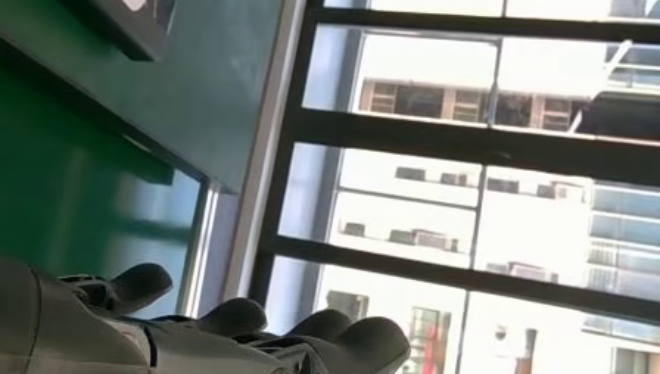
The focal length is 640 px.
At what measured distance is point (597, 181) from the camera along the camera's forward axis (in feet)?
10.49

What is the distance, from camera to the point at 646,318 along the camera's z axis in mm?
3003

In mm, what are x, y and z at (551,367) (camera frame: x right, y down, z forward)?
(970, 801, 3033)

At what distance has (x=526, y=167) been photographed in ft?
10.74

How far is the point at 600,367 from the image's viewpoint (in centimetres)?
299.8

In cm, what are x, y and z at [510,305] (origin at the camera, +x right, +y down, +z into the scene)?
(82.4, 54.9, 313.8)

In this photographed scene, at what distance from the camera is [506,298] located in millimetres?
3145

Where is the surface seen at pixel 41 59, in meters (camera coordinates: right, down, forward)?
(-0.179, -0.079, 0.370)

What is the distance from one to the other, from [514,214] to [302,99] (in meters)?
1.24

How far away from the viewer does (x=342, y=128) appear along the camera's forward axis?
344.5cm

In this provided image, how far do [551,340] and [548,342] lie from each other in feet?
0.05

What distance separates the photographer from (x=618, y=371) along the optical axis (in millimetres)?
2980

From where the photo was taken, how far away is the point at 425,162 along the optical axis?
3.36m

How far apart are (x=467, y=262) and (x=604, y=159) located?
801 mm

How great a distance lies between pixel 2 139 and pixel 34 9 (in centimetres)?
10.0

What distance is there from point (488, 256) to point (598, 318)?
527mm

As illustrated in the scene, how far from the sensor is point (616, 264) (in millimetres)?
3096
